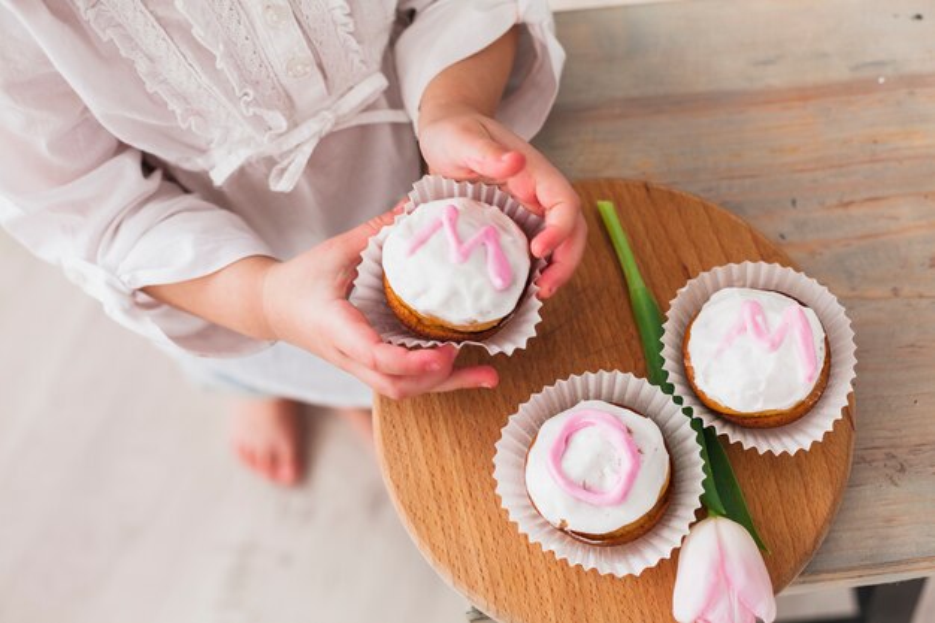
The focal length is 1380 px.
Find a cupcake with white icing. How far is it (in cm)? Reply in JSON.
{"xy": [601, 472], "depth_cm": 48.6}
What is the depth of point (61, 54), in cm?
50.4
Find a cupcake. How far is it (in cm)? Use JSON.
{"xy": [756, 357], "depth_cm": 49.9}
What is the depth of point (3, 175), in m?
0.53
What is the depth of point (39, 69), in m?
0.51
